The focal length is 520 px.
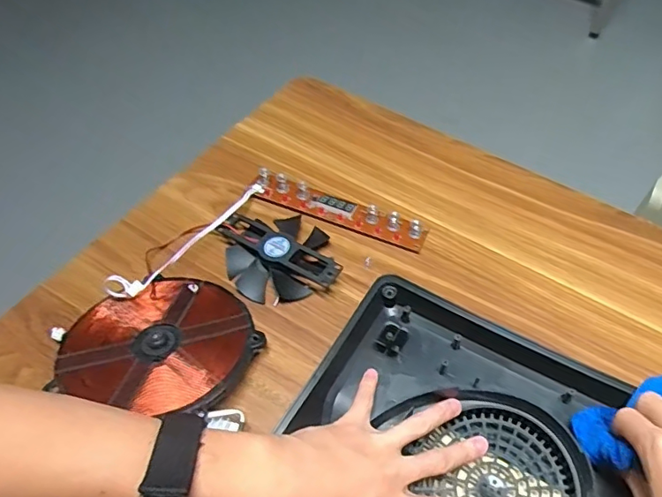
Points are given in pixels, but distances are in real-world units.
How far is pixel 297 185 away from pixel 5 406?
37.1cm

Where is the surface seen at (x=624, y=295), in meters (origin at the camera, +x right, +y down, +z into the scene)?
(0.307, 0.048, 0.508)

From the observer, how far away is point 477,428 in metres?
0.411

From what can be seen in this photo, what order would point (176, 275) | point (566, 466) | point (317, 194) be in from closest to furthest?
1. point (566, 466)
2. point (176, 275)
3. point (317, 194)

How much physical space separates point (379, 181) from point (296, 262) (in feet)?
0.516

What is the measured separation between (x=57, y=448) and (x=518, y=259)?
0.442 metres

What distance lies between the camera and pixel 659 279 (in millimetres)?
509

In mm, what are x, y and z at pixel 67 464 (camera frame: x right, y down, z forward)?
(-123, 103, 259)

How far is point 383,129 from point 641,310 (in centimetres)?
37.1

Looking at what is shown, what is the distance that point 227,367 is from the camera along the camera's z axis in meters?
0.448

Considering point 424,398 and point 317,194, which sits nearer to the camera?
point 424,398

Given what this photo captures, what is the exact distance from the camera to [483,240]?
0.558 metres

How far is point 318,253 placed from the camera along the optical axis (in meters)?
0.538

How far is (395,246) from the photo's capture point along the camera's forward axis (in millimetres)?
546

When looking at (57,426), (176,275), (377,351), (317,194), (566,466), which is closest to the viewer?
(57,426)

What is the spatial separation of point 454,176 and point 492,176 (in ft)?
0.151

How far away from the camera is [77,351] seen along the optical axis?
18.65 inches

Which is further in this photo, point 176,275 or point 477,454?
point 176,275

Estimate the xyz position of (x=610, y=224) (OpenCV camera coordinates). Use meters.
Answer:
(0.313, -0.027, 0.551)

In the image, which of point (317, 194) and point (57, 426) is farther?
point (317, 194)

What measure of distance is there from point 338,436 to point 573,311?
290 mm

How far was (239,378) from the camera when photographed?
0.462m

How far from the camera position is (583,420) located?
36.8 centimetres
